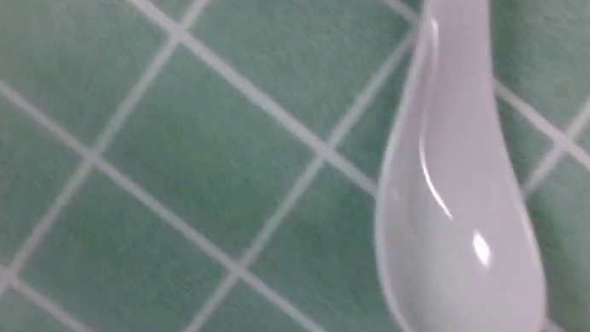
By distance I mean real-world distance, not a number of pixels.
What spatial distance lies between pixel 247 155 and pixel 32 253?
6.4 centimetres

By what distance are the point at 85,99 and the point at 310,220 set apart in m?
0.07

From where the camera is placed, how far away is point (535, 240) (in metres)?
0.21

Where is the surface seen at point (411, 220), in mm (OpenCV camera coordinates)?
(29, 14, 198)

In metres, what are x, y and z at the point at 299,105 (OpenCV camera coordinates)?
(0.001, -0.016, 0.205)

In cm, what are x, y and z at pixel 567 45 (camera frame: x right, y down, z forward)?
(7.0, -3.1, 21.0)

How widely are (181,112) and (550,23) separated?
98mm

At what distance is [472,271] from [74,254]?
4.06 inches

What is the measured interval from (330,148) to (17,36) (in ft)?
0.28

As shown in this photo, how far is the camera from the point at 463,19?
0.20 meters

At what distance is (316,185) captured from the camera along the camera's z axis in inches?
8.17

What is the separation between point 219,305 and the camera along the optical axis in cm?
20.9

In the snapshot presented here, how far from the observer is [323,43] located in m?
0.20

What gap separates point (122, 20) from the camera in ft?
0.65

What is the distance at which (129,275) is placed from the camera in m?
0.21

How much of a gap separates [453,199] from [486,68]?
3.4 centimetres

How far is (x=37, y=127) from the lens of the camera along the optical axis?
0.20 m

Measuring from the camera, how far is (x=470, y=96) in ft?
0.65
